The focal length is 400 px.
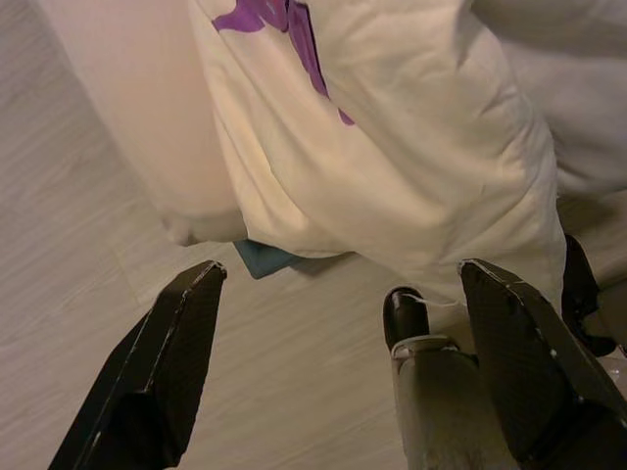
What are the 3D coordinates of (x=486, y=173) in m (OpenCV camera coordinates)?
(0.062, -0.023, 0.149)

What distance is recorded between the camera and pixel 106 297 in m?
0.819

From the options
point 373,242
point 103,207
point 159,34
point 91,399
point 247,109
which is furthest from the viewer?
point 103,207

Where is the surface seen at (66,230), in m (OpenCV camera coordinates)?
(-0.553, -0.011, 0.836)

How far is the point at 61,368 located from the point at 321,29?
3.182 ft

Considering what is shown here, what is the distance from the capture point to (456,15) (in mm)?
110

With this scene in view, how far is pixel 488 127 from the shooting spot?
13.7 centimetres

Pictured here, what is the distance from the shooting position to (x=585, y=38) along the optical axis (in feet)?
0.483

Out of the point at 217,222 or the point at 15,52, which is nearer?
the point at 217,222

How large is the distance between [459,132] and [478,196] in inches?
1.21

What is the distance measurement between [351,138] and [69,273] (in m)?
0.874

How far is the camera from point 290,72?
0.631ft

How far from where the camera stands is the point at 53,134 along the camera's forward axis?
849mm

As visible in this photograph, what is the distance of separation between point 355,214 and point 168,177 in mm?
219

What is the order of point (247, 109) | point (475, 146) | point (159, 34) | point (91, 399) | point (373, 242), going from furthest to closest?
point (159, 34), point (247, 109), point (373, 242), point (475, 146), point (91, 399)

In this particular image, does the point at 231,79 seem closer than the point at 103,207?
Yes

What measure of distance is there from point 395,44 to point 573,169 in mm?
149

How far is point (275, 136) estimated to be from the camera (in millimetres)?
221

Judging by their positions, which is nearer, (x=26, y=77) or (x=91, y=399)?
(x=91, y=399)

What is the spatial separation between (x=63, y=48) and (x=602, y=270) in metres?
0.789

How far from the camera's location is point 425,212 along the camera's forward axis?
16.7 cm

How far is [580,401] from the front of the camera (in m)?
0.064

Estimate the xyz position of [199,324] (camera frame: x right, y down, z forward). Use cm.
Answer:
(-2.8, 2.0, 9.0)
